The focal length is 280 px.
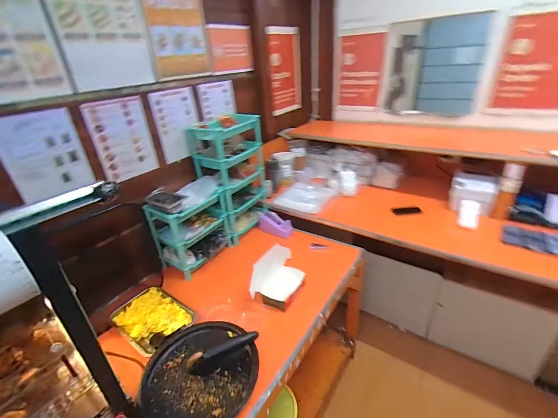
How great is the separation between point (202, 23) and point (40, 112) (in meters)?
0.761

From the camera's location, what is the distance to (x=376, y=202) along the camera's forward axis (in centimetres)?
153.3

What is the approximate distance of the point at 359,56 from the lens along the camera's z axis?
1.772 meters

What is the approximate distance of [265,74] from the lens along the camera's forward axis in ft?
5.354

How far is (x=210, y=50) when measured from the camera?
131.9cm

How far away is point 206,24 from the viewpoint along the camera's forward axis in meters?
1.270

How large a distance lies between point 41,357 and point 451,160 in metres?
1.902

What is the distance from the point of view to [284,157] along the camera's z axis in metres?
1.783

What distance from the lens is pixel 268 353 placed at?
1010 mm

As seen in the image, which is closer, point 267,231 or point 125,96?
point 125,96

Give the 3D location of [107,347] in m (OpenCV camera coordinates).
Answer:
(-0.663, 0.538, 1.087)

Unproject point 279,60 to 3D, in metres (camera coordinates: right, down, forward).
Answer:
(0.005, -0.904, 1.704)

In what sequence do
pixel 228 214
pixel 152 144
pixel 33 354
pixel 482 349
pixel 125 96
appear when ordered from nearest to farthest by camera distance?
pixel 33 354, pixel 125 96, pixel 152 144, pixel 228 214, pixel 482 349

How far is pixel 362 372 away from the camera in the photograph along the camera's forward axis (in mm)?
1625

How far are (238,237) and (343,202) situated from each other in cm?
60.7

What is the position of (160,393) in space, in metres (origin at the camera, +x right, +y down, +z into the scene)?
(-0.344, 0.536, 0.816)

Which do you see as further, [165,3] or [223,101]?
[223,101]

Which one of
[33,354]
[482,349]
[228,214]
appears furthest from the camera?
[482,349]

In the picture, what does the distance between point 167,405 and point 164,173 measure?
83.2 centimetres

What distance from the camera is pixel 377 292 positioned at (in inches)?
79.83

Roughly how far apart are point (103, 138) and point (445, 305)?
1.923 m

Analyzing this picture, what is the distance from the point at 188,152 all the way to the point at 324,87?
1.160 meters
